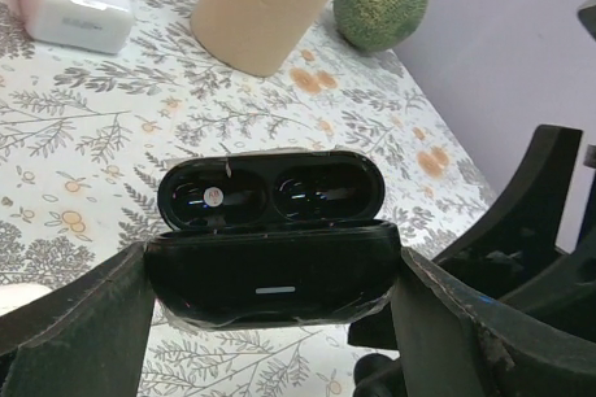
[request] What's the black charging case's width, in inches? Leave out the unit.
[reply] 2.5
